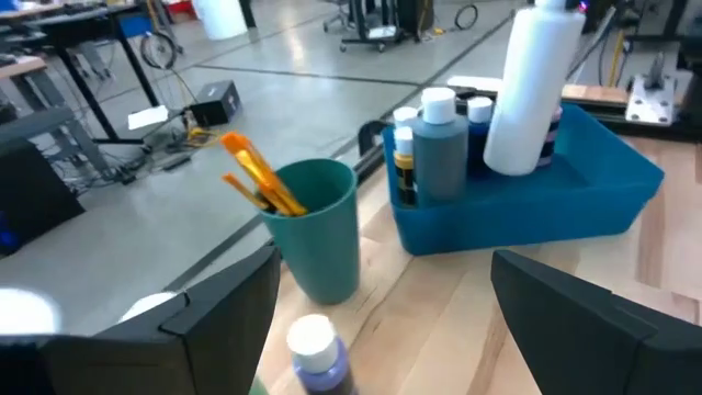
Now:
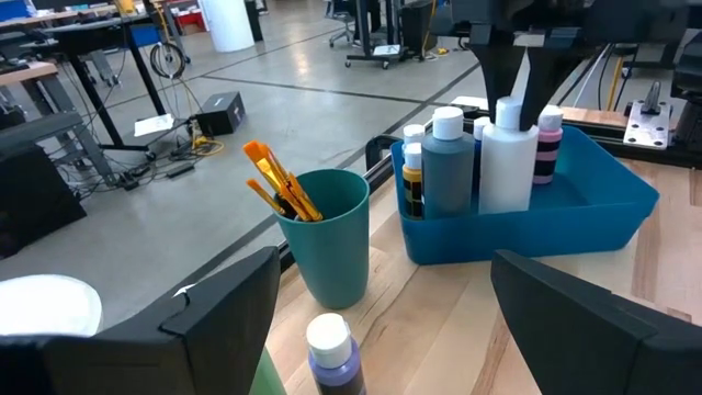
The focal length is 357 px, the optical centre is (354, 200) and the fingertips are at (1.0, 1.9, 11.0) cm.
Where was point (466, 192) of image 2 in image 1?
[461, 178]
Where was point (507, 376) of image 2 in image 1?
[506, 372]
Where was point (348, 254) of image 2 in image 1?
[336, 248]
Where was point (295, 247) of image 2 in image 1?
[281, 243]
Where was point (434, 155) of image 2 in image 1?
[426, 140]
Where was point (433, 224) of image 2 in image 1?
[427, 212]
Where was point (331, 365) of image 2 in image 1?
[316, 370]
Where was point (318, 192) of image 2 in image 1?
[301, 185]
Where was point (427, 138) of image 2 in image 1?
[418, 123]
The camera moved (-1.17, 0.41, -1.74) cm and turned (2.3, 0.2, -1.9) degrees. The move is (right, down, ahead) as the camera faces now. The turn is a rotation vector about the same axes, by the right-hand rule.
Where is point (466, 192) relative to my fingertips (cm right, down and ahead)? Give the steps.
Match in image 1: (461, 178)
Lens distortion: small
Corrected for the turn = (461, 178) rotated by (-2.3, -0.2, 1.9) degrees = (460, 196)
Disparity in x = 460 - 466 = -6 px, too small to triangulate
Depth by eye ~ 34.6 cm
Right of the camera = (x - centre x) * depth / focal length = (466 - 354) * 34.6 / 357 = 10.9 cm
Down from the camera = (y - centre y) * depth / focal length = (192 - 200) * 34.6 / 357 = -0.8 cm
Offset = (right, down, depth) - fingertips = (10.9, -0.8, 34.6) - (1.0, 1.9, 11.0) = (9.9, -2.7, 23.6) cm
Between the fingers? no
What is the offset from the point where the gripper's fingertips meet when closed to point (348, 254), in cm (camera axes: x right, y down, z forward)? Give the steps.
Match in image 1: (336, 248)
Lens distortion: small
Corrected for the turn = (336, 248) rotated by (-2.3, -0.2, 1.9) degrees = (333, 262)
Disparity in x = 333 - 348 = -15 px
Pixels from centre = 333 - 354 = -21 px
Depth = (focal length * move right - pixels from centre * move ahead) / disparity = (357 * (-1.17) - (-21) * (-1.74)) / (-15) = (-417.69 - 36.54) / (-15) = -454.23 / (-15) = 30.3 cm
Right of the camera = (x - centre x) * depth / focal length = (348 - 354) * 30.3 / 357 = -0.5 cm
Down from the camera = (y - centre y) * depth / focal length = (254 - 200) * 30.3 / 357 = 4.6 cm
Offset = (right, down, depth) - fingertips = (-0.5, 4.6, 30.3) - (1.0, 1.9, 11.0) = (-1.5, 2.7, 19.3) cm
Between the fingers? no
